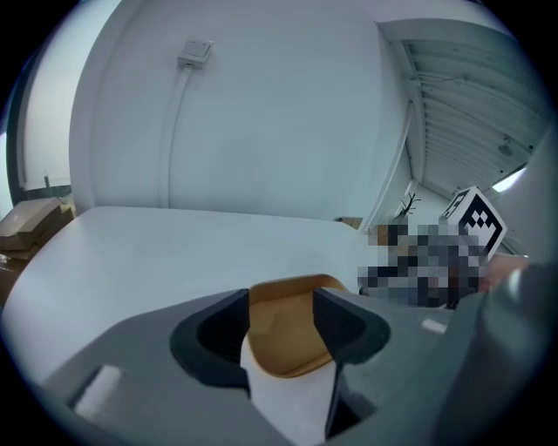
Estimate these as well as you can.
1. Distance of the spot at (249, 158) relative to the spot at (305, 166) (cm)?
27.6 centimetres
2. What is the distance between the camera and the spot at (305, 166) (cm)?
59.0 centimetres
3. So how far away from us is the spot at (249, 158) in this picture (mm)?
443 millimetres
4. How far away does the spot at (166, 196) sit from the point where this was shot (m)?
0.346 metres
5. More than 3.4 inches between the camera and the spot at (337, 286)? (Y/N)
Y
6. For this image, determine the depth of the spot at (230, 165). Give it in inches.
16.5 inches
